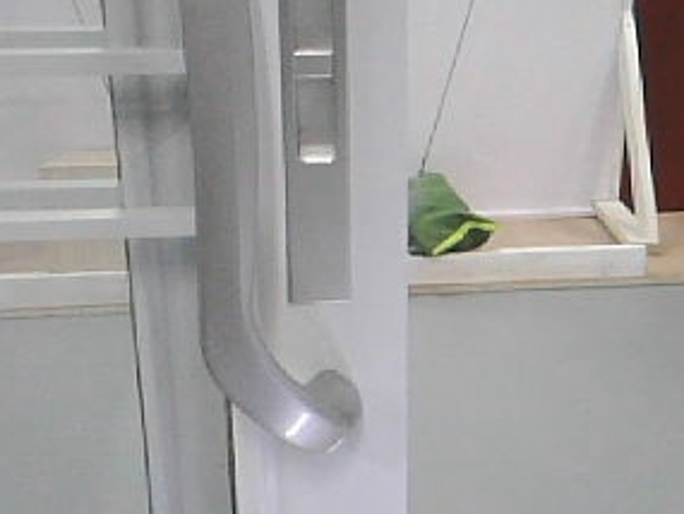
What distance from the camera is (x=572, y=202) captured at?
3237 millimetres

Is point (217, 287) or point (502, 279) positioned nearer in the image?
point (217, 287)

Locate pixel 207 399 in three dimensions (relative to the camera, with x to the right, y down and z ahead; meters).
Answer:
(-0.058, 0.062, 0.515)

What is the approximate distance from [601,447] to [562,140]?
1323mm

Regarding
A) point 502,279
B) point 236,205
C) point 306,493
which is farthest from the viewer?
point 502,279

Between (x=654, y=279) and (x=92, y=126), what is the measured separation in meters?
2.438

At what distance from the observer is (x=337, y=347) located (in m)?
0.515

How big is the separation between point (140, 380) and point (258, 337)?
3.09 inches

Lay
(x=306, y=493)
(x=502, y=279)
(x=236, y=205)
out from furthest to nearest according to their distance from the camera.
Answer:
(x=502, y=279) > (x=306, y=493) > (x=236, y=205)

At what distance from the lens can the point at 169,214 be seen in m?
0.490

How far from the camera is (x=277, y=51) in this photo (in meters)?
0.472

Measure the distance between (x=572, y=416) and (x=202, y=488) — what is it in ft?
5.548

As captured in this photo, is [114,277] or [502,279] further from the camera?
[502,279]

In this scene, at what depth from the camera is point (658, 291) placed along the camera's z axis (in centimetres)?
271.9

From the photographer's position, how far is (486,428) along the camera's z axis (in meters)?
2.105

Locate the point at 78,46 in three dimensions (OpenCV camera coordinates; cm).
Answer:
(-10.2, -8.1, 47.6)

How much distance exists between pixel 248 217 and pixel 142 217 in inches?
2.44

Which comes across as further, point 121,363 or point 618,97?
point 618,97

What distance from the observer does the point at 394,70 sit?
1.607ft

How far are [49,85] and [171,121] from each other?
50 mm

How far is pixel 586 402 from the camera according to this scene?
2.191 m

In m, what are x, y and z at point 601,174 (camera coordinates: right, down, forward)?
(0.706, -0.225, 3.218)

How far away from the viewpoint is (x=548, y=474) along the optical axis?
1950 mm
